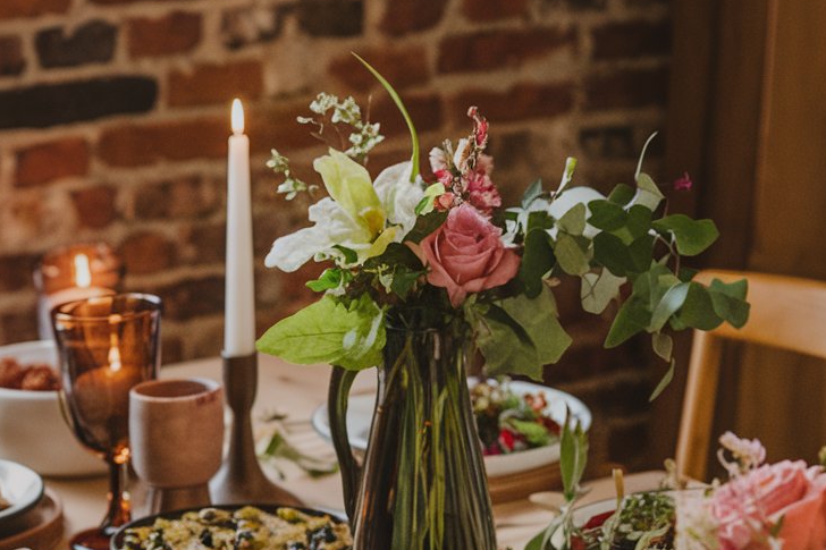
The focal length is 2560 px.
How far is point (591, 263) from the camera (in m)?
1.90
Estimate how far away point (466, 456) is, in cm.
191.7
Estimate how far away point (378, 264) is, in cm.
183.0
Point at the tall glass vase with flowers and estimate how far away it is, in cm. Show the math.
Pixel: (458, 312)
Opposite edges: (338, 456), (640, 158)
Span in pixels = sqrt((640 - 338)**2 + (456 - 158)**2) = 424 px
Actual span ~ 31.1 cm
Depth = focal length * actual span / span in pixels = 2560 * 31.1 / 424 = 187.8 cm
